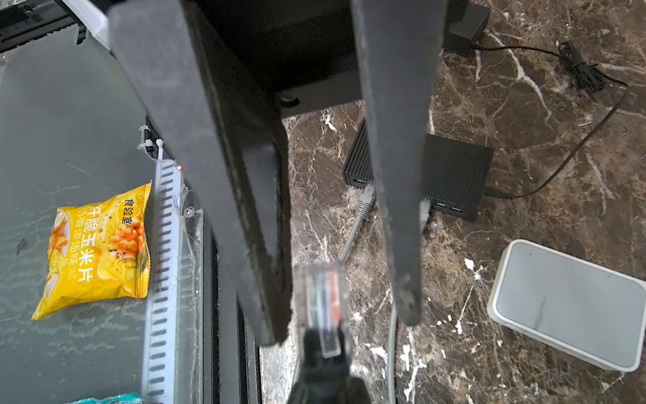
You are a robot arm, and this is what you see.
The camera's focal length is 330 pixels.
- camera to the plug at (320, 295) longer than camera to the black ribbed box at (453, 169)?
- no
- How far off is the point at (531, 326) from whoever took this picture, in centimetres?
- 26.0cm
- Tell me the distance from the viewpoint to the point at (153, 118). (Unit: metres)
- 0.074m
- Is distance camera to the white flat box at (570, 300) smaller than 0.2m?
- no
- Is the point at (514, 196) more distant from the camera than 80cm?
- no
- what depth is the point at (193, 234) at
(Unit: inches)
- 15.3in
